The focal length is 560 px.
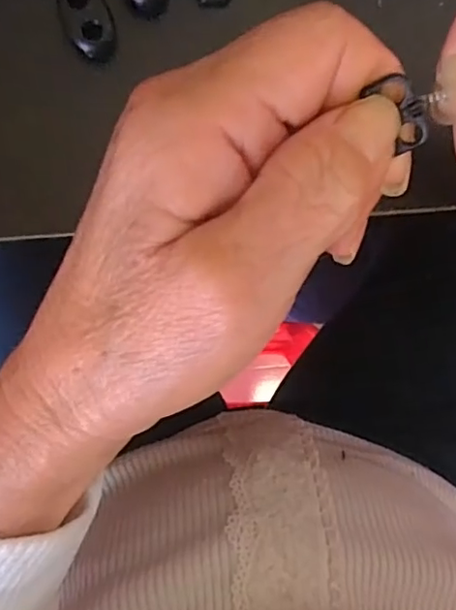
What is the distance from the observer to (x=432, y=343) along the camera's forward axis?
17.30 inches

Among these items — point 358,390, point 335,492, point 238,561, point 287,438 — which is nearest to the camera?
point 238,561

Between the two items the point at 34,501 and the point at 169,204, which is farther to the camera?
the point at 34,501

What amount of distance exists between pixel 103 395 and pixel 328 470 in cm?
19.0

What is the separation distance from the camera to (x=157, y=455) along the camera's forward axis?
32.5 cm

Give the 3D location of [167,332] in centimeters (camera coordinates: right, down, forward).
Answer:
(-1.2, 0.6, 11.5)

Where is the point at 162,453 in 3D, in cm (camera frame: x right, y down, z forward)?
(-3.7, 8.5, 32.6)

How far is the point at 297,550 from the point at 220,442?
0.258 ft

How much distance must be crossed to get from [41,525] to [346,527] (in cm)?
15.6

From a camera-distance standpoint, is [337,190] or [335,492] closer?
[337,190]

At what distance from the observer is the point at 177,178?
0.362ft

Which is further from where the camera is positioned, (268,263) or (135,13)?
(135,13)

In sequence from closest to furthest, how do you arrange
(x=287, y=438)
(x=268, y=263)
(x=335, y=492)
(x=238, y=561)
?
(x=268, y=263) → (x=238, y=561) → (x=335, y=492) → (x=287, y=438)

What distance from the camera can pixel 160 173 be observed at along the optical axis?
0.110 metres

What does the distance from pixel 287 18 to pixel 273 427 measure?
0.246 metres

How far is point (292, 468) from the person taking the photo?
284 mm

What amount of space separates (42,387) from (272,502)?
16.2 centimetres

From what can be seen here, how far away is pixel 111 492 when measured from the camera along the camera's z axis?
307 millimetres

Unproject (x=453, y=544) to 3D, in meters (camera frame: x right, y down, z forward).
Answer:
(0.119, 0.126, 0.291)

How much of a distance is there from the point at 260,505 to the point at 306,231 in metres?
0.190

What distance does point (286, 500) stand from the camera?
10.59 inches

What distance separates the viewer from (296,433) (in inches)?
12.53

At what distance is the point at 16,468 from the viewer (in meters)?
0.142
